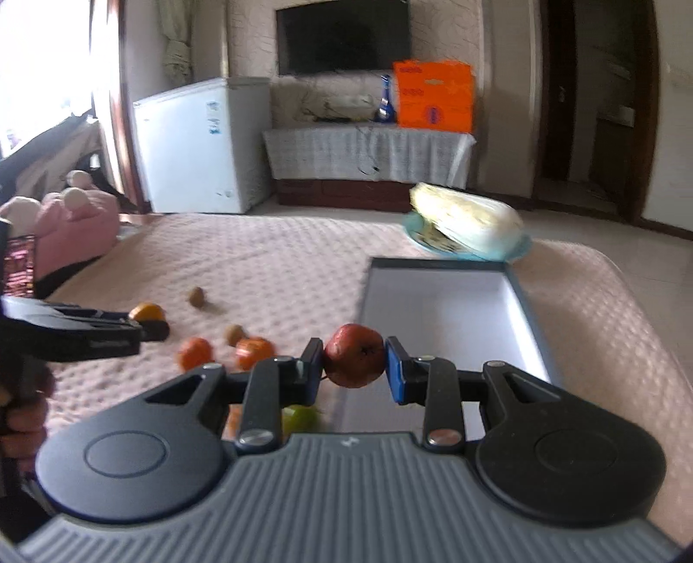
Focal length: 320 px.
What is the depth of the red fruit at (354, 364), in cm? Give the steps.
True span ≈ 2.7 cm
Edge pixels: (354, 323), (354, 388)
Apparent span = 388 − 323 = 65 px
Distance = focal length × true span ÷ apparent span = 320 × 2.7 ÷ 65 = 13.3 cm
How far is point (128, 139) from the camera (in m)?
1.825
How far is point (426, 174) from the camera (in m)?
1.704
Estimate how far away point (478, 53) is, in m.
1.602
